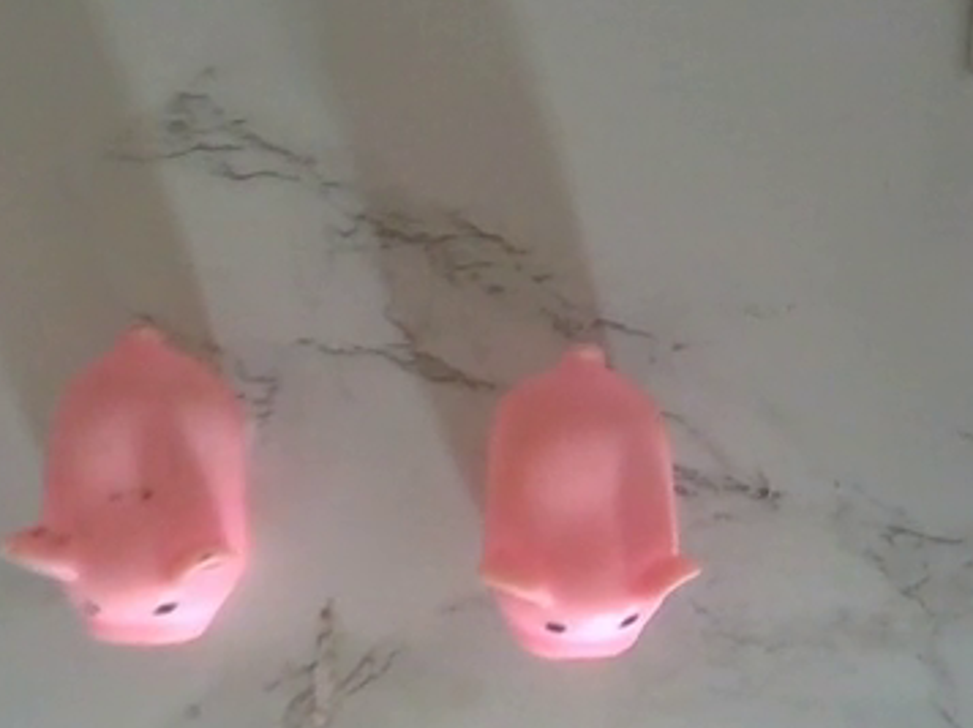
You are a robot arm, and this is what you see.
End to end, the pink toy at (584, 563) spans about 4.5 centimeters.
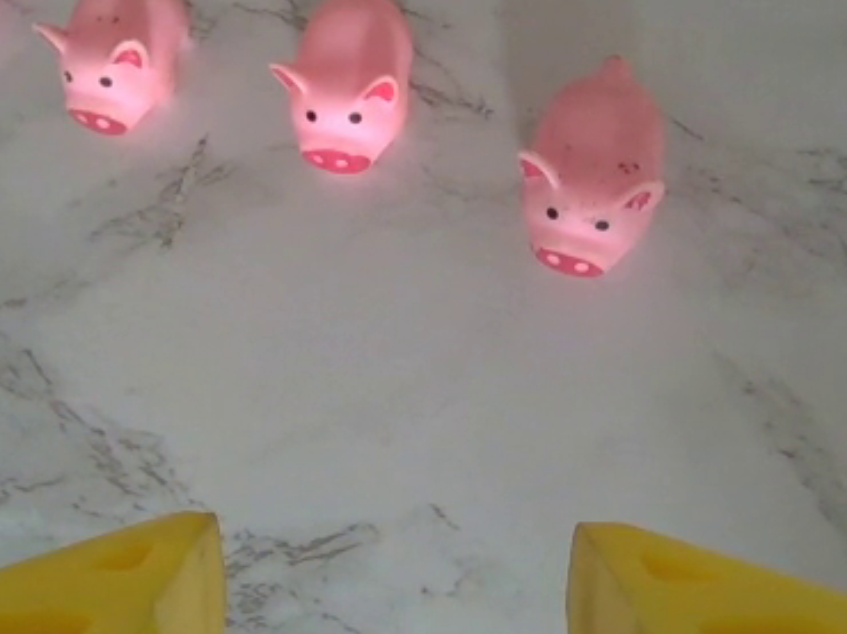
End to end, the pink pig at (594, 159) spans about 4.7 centimeters.
